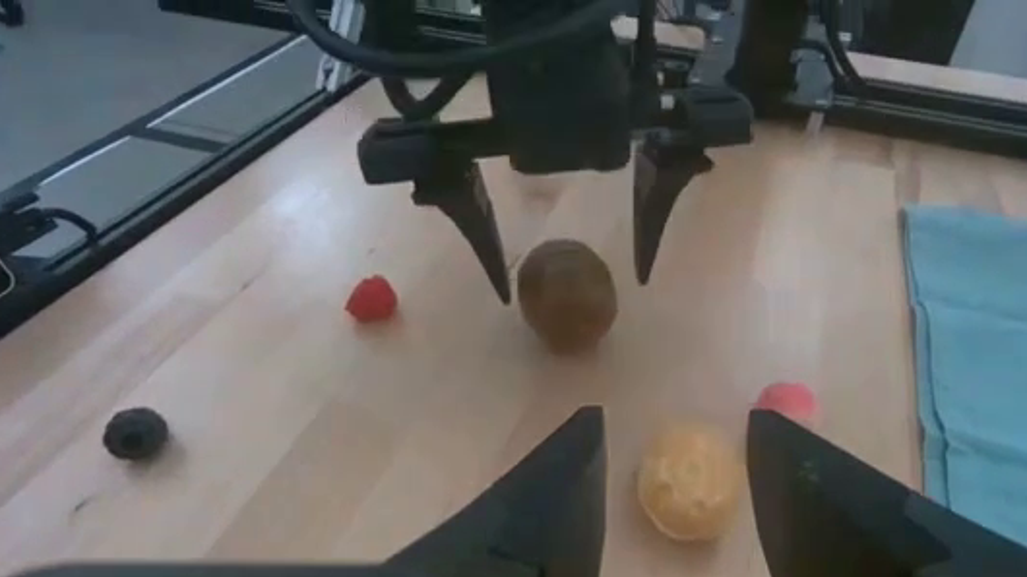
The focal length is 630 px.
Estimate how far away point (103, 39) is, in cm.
287.3
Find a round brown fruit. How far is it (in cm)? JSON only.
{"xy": [564, 283], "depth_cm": 32.4}
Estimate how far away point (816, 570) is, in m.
0.076
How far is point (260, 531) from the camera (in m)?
0.264
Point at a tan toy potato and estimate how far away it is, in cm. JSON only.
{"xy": [690, 477], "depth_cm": 25.5}
